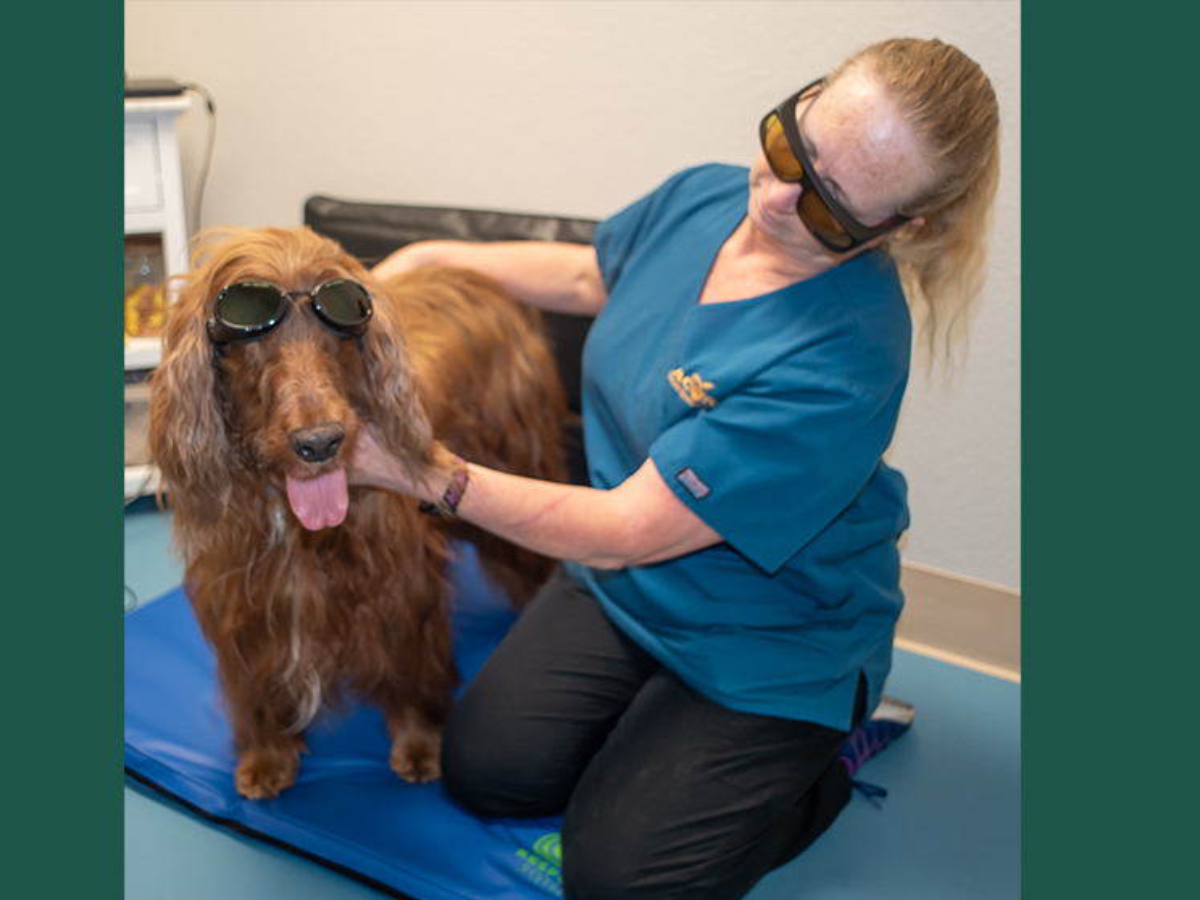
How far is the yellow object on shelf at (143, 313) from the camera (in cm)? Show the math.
Opposite edges: (146, 283), (146, 336)
Physical size ≈ 19.4 cm
Size in pixels = 336 - 283 = 53 px
Focal length ≈ 1070 px
Distance from the camera = focal length · physical size / size in pixels = 1070 · 19.4 / 53 = 391.7 cm
